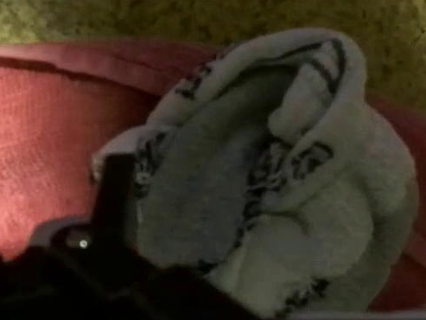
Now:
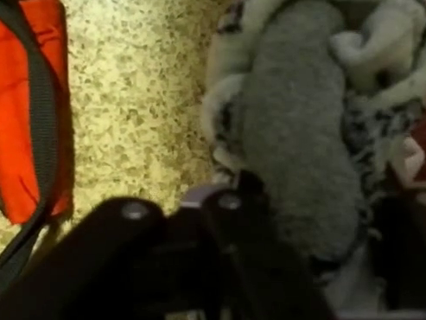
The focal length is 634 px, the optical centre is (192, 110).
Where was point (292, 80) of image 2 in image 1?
moved
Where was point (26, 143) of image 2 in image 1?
out of view
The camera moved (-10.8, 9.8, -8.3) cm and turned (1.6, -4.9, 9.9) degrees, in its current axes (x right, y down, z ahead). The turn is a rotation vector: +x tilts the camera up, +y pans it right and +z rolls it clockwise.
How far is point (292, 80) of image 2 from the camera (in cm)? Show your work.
Match in image 1: it moved, so can't triangulate
Estimated depth ≈ 14.3 cm
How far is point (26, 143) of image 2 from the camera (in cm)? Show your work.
Match in image 1: out of view, so can't triangulate
Estimated depth ≈ 28.6 cm
